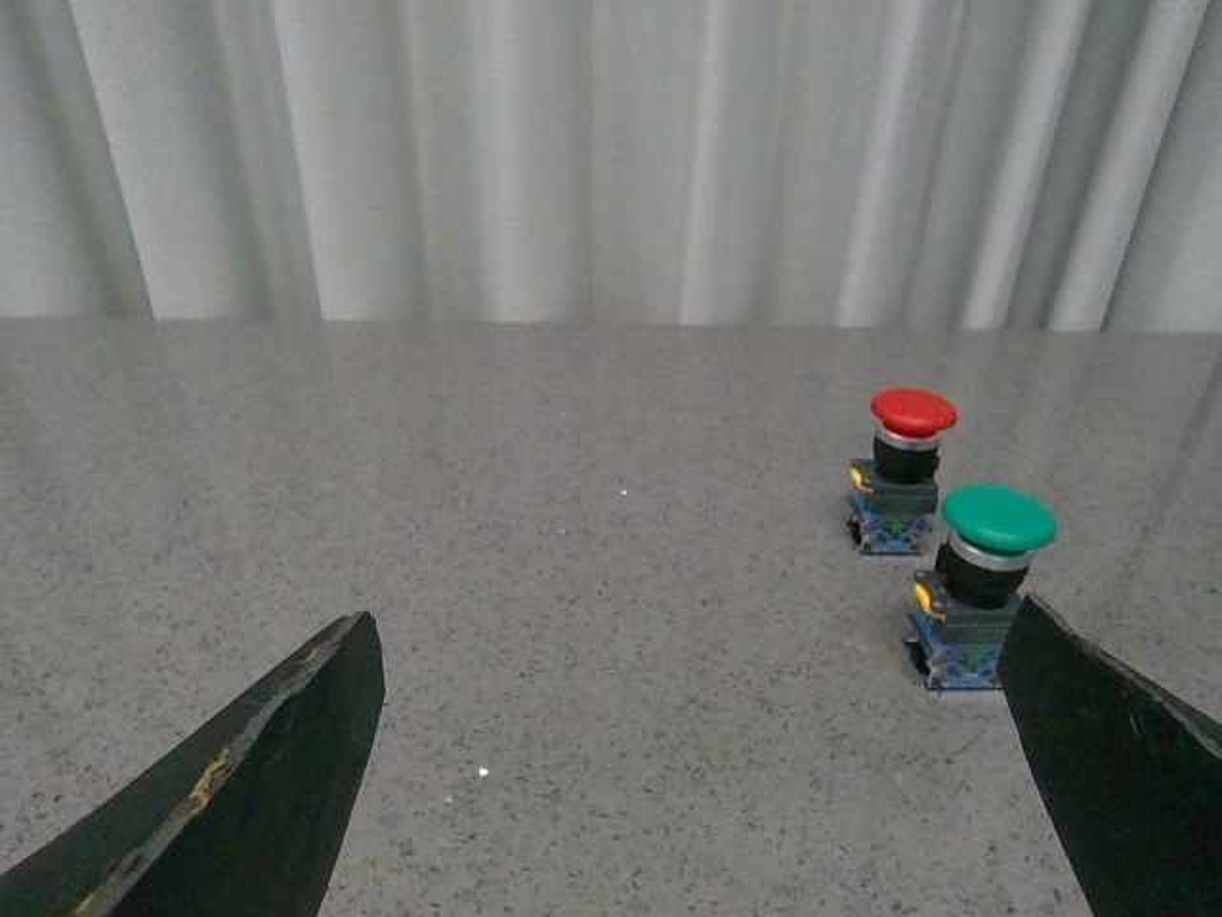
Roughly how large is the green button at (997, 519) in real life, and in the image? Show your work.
Actual span ≈ 3.7 cm
Opposite edges: (948, 519), (1054, 519)
Apparent span = 1054 − 948 = 106 px
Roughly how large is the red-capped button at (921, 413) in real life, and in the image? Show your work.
Actual span ≈ 3.5 cm
Opposite edges: (875, 413), (955, 413)
Apparent span = 955 − 875 = 80 px
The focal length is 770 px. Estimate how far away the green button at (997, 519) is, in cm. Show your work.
Depth = focal length × actual span ÷ apparent span = 770 × 3.7 ÷ 106 = 26.9 cm
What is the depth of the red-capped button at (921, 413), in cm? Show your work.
Depth = focal length × actual span ÷ apparent span = 770 × 3.5 ÷ 80 = 33.7 cm
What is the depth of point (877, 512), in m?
0.366
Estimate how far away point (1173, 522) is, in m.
0.403
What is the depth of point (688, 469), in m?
0.450
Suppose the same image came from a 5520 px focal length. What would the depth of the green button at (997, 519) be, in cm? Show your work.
Depth = focal length × actual span ÷ apparent span = 5520 × 3.7 ÷ 106 = 192.7 cm
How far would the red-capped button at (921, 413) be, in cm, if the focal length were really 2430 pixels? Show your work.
Depth = focal length × actual span ÷ apparent span = 2430 × 3.5 ÷ 80 = 106.3 cm
